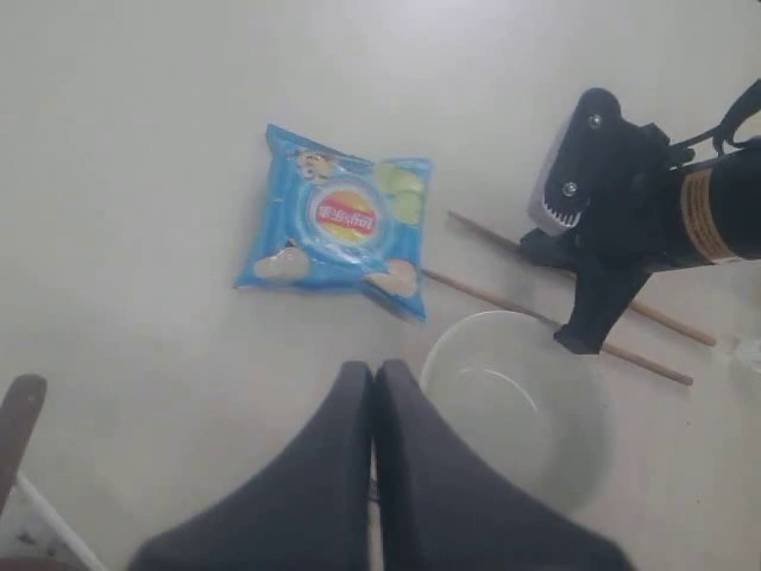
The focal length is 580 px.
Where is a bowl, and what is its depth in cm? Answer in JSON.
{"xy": [517, 405], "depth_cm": 38.9}
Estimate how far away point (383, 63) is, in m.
0.502
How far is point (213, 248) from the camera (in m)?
0.390
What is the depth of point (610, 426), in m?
0.354
